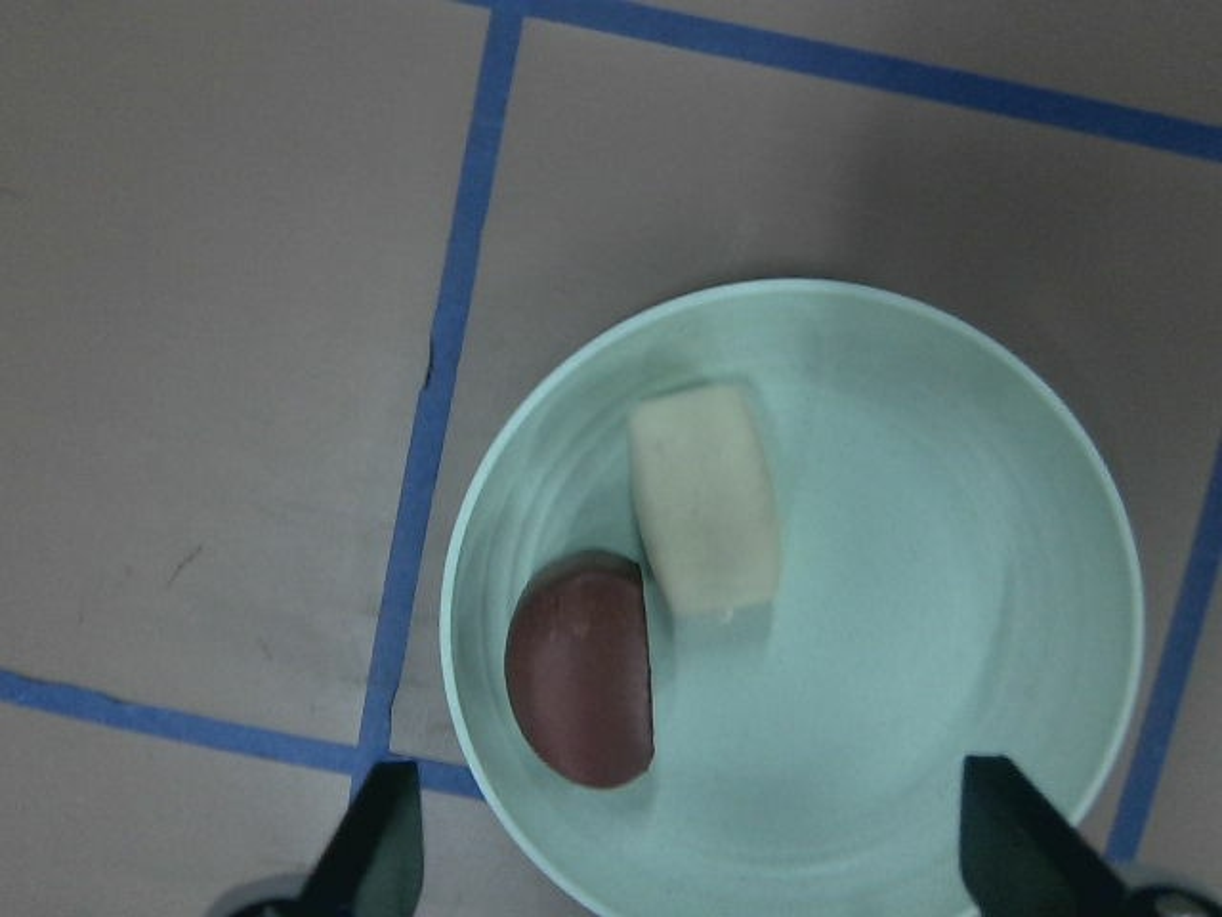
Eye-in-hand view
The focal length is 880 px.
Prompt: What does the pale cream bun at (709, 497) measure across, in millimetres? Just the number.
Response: 41

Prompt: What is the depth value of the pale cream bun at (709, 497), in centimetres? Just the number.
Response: 26.0

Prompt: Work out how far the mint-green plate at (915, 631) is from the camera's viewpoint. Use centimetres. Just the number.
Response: 27.2

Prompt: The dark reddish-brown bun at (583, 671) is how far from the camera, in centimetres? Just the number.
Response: 23.5

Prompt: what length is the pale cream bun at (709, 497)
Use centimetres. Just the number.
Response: 6.8

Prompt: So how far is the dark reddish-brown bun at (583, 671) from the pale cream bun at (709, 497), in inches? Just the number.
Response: 2.5

